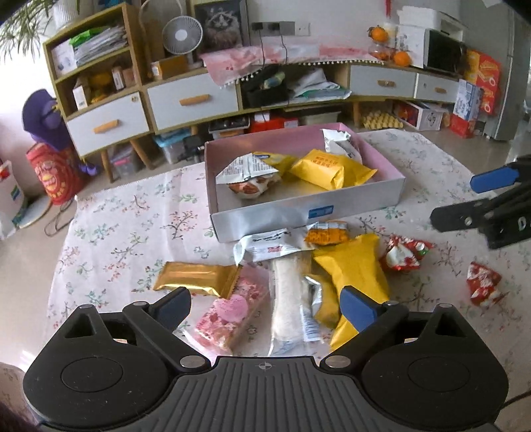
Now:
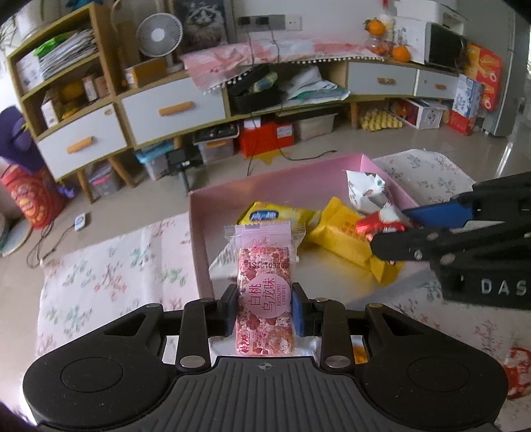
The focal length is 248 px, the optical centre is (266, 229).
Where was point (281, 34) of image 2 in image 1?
[291, 38]
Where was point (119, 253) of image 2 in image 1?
[146, 188]
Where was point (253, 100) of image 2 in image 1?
[262, 96]
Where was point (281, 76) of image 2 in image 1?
[288, 76]
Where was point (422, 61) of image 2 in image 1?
[421, 66]
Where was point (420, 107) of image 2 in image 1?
[420, 109]
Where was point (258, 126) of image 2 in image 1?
[267, 120]
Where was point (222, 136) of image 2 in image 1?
[235, 126]
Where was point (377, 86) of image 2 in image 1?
[378, 88]
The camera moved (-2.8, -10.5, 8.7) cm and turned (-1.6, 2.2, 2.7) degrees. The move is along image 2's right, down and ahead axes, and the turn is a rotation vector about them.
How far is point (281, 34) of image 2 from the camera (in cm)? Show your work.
In image 1: (291, 38)
Lens distortion: too large to triangulate
Depth ≈ 90.5 cm
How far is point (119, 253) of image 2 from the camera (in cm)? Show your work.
In image 1: (146, 188)
Lens distortion: too large to triangulate
Depth ≈ 29.5 cm
